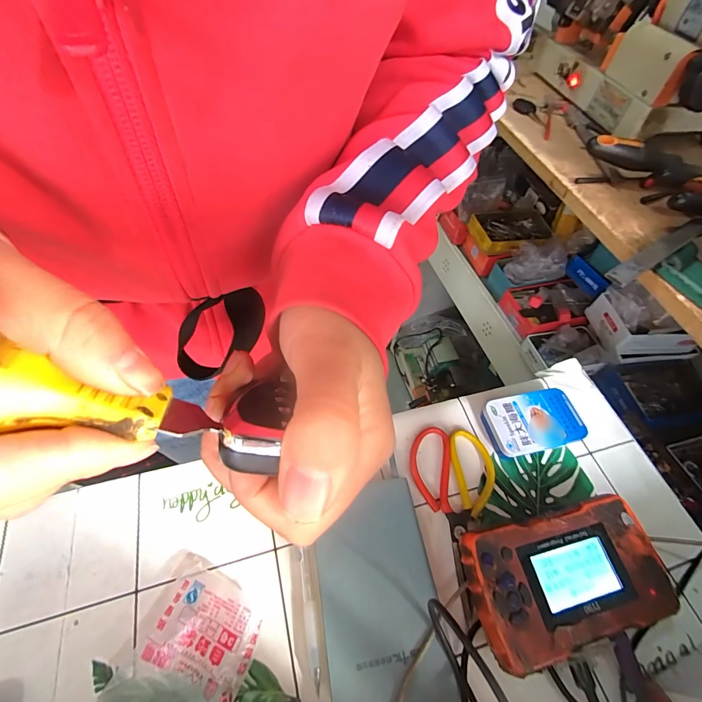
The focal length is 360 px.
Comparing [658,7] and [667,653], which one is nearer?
[667,653]

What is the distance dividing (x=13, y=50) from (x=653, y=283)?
45.3 cm

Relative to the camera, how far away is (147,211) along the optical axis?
0.437ft

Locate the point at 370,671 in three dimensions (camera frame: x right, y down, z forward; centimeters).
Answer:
(1.5, 24.7, 28.0)

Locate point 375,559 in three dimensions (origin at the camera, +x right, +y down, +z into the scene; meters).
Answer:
(0.022, 0.186, 0.324)

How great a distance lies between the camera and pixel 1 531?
0.325 m

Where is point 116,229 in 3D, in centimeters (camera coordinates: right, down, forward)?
(-8.7, -4.5, 13.5)

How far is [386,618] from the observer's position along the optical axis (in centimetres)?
30.0

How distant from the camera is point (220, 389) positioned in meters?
0.145

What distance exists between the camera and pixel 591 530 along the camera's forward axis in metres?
0.324

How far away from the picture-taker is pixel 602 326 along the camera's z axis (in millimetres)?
613

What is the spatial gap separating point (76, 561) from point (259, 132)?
0.385 metres

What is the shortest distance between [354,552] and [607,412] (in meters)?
0.346

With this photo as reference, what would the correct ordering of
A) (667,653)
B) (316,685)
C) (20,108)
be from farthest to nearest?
(667,653)
(316,685)
(20,108)

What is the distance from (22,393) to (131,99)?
0.088 m

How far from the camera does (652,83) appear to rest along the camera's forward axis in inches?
17.78

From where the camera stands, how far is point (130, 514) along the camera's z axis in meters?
0.344

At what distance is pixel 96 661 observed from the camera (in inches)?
11.14

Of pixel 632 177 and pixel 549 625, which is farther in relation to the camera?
pixel 632 177

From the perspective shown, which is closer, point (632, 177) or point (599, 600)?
point (599, 600)

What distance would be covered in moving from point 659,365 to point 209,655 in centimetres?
78.3

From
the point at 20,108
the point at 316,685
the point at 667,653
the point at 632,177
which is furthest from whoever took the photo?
the point at 632,177

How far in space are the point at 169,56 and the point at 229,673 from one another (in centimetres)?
36.8
